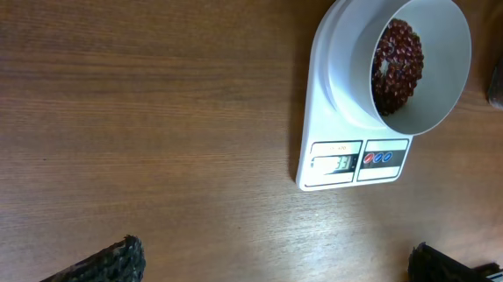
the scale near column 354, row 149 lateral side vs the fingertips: right
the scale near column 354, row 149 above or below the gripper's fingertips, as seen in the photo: above
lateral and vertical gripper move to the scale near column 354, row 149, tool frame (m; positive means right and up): 0.084, -0.064
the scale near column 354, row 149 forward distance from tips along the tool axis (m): 0.229
